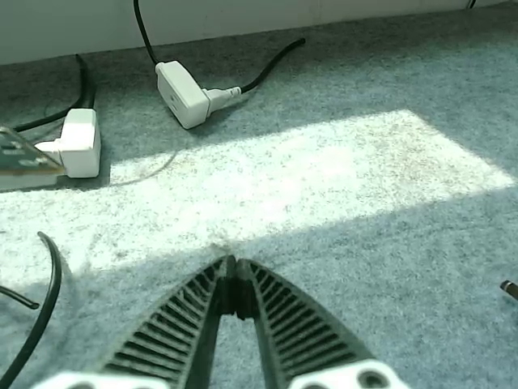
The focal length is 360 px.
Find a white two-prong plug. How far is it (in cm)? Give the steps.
Position in the image: (191, 103)
Endpoints: (177, 62), (214, 111)
Size in the image = sqrt((214 - 177)**2 + (111 - 62)**2) = 61 px
Actual size ~ 4.8 cm
Depth = focal length * actual size / size in the image = 360 * 4.8 / 61 = 28.3 cm
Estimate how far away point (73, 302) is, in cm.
20.2
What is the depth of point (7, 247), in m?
0.226
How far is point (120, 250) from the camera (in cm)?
22.4
